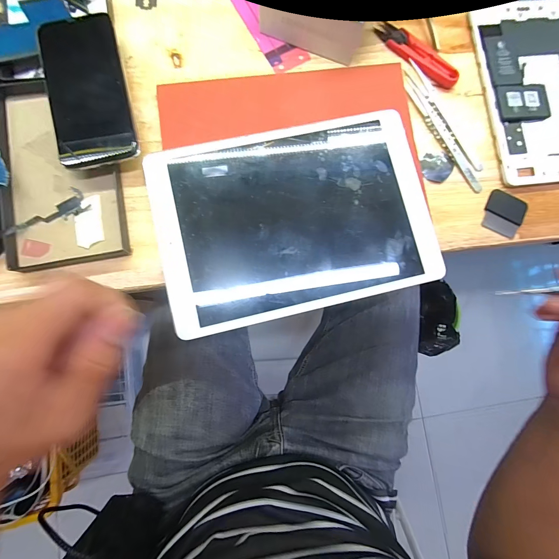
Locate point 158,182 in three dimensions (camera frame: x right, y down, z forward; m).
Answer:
(-0.108, -0.086, 0.251)

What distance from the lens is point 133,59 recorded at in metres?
0.278

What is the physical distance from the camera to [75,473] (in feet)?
2.015

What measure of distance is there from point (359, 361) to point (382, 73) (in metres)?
0.366

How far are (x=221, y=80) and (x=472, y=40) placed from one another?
265 mm

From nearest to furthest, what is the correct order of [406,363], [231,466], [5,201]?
[5,201]
[231,466]
[406,363]

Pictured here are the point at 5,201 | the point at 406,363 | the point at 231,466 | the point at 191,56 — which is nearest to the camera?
the point at 5,201

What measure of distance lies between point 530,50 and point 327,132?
0.237 m

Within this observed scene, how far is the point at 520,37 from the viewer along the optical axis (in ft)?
0.967

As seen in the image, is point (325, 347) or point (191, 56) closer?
point (191, 56)

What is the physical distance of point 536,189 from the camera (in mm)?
283

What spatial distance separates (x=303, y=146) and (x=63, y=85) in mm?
216

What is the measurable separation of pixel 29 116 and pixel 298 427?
0.464 metres

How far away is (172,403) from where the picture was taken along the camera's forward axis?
13.76 inches

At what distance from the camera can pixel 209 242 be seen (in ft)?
0.817

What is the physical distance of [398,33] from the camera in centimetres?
29.1

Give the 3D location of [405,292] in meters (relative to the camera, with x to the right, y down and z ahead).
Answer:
(0.198, 0.020, 0.446)

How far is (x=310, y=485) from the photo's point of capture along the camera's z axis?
0.314m

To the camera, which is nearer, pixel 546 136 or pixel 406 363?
pixel 546 136

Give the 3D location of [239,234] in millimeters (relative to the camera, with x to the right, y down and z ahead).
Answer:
(-36, -40, 252)

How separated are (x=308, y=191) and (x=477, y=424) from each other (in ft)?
2.868

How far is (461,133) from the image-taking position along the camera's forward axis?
0.937 ft

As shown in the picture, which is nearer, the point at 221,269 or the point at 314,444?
the point at 221,269
